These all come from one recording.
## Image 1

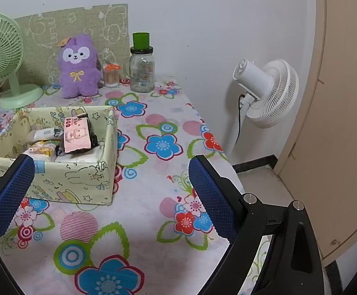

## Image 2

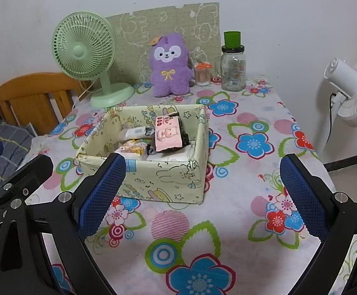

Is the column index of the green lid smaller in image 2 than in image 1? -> no
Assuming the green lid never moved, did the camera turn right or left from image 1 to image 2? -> left
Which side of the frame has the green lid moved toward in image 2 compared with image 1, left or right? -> right
